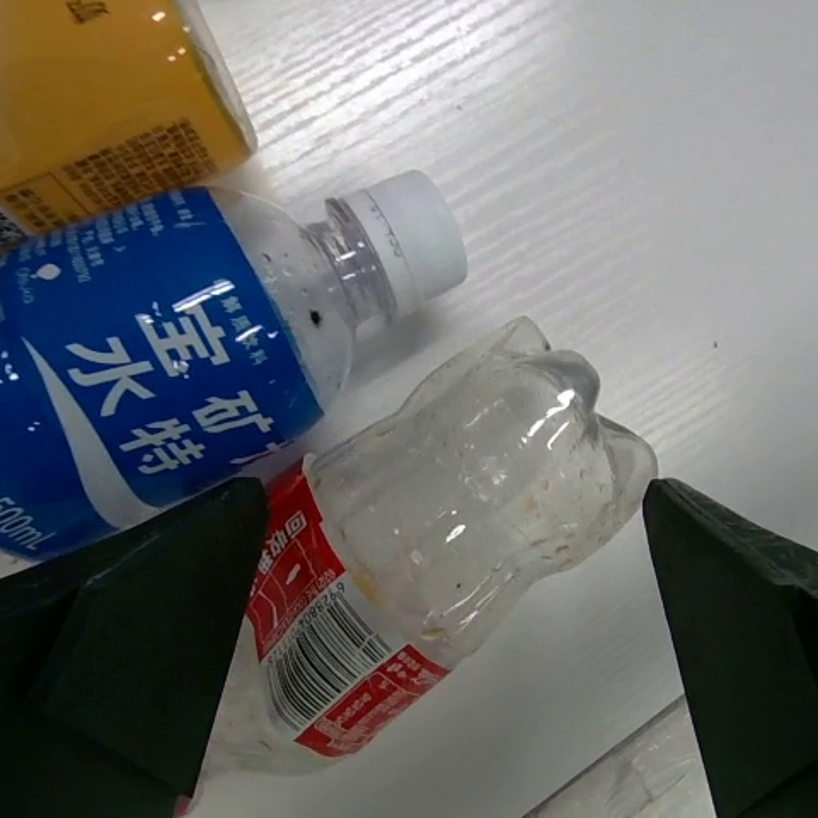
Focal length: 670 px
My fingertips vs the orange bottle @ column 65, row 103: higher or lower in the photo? lower
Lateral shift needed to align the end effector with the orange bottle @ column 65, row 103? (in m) 0.068 meters to the left
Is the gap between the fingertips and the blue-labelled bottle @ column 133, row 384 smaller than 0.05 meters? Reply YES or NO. NO
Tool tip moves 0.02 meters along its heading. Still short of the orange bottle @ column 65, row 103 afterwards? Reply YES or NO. YES
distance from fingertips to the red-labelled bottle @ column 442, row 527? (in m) 0.013 meters
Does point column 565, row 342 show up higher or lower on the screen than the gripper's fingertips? higher
